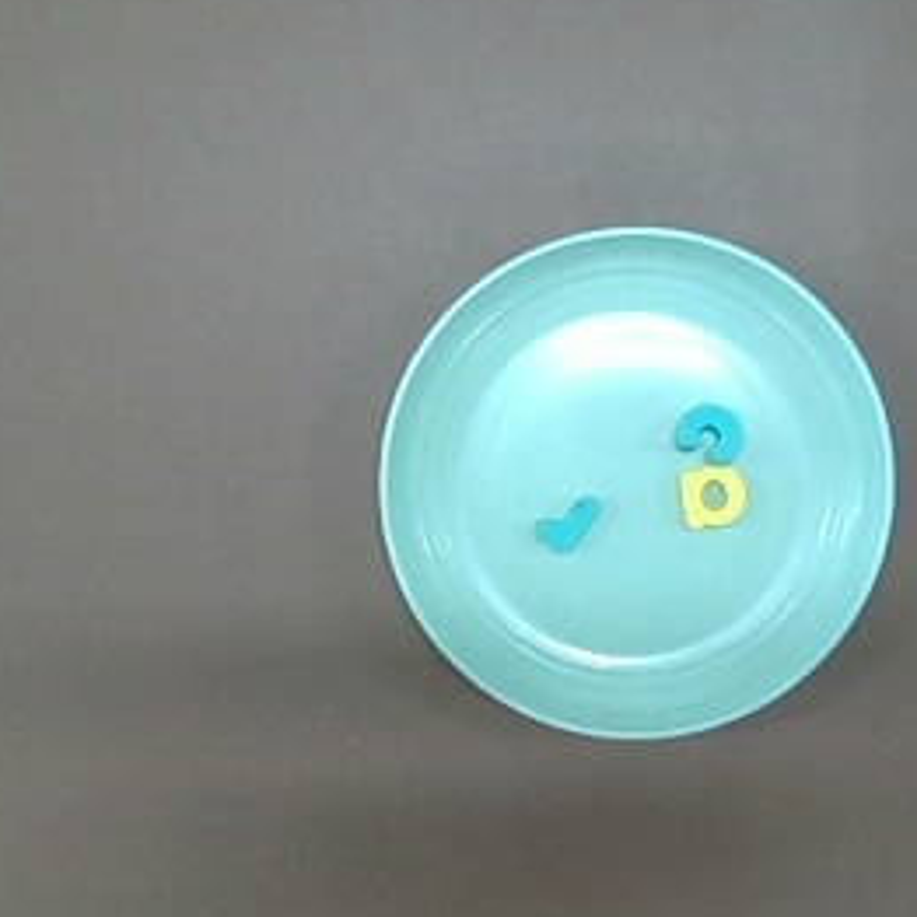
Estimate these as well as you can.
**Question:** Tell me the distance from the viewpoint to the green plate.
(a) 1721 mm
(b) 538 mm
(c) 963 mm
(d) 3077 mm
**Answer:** (b)

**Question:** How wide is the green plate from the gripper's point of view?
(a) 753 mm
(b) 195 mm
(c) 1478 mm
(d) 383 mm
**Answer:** (b)

